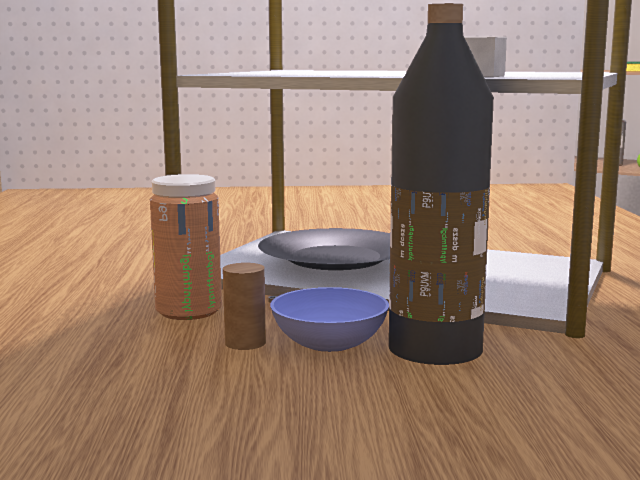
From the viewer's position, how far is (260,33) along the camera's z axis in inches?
64.50

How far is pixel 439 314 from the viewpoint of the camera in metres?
0.722

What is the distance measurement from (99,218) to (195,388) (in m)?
0.766

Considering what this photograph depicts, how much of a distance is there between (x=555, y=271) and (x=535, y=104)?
78.8cm

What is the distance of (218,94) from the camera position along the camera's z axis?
5.450 ft

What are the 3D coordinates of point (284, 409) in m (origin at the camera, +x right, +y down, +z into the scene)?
(-0.028, 0.132, 0.642)

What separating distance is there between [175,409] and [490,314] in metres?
0.352

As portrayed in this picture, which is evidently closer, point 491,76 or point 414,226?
point 414,226

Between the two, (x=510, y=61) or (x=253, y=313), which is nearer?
(x=253, y=313)

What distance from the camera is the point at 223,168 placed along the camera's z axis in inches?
66.72

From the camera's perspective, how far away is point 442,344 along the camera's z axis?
0.728 meters

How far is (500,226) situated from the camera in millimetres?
1309

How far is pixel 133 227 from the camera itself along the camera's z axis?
1.311 m

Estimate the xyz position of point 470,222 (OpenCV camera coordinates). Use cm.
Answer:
(12.9, -1.5, 70.9)

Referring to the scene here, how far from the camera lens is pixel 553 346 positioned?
2.549 feet

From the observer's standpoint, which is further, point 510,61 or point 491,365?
point 510,61

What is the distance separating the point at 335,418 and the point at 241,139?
1124 mm
